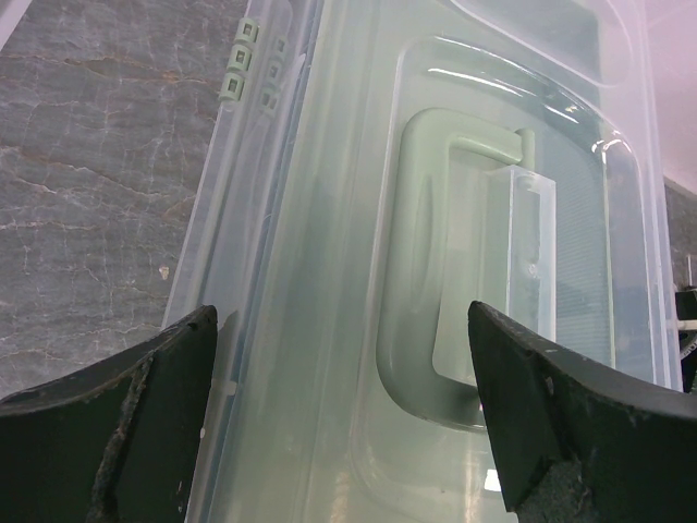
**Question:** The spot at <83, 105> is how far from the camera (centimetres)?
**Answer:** 29.9 cm

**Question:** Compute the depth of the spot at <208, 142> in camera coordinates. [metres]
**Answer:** 0.330 m

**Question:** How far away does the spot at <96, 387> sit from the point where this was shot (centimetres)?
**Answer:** 8.1 cm

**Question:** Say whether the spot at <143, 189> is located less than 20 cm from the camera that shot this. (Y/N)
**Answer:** N

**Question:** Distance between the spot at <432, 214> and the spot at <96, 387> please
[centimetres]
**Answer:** 11.9 cm

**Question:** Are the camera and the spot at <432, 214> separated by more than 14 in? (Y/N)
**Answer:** N

